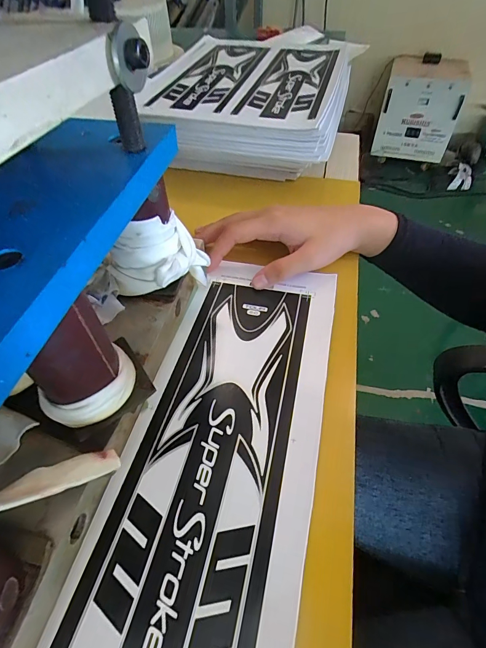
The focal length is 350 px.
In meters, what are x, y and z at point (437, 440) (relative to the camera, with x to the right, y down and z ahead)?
(0.248, 0.148, 0.446)

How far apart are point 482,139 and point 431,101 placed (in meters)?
0.45

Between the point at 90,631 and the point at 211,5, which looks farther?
the point at 211,5

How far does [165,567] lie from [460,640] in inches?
13.72

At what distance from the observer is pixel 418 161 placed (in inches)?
79.75

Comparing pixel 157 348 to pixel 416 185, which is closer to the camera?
pixel 157 348

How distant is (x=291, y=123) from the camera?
37.7 centimetres

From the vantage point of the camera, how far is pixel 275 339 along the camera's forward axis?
0.926ft

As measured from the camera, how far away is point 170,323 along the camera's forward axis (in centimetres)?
25.0

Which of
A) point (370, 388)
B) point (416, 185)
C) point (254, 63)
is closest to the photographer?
point (254, 63)

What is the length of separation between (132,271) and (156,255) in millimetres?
21

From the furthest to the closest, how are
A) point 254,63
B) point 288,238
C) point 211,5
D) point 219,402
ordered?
point 211,5 > point 254,63 > point 288,238 > point 219,402

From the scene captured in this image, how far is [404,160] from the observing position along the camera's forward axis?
2.02m

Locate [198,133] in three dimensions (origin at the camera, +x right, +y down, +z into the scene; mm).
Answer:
(-52, -222, 407)

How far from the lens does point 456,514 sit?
1.274 feet

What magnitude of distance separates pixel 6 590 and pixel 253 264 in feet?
0.92

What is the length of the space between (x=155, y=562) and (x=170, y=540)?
0.01 metres

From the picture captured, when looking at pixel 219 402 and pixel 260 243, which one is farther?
pixel 260 243

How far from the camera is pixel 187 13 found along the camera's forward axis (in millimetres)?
1437

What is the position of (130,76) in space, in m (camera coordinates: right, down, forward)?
(-0.046, -0.101, 0.144)

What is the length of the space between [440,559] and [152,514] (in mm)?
360

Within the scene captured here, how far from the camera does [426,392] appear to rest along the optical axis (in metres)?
1.13

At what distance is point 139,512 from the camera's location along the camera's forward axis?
0.674 ft
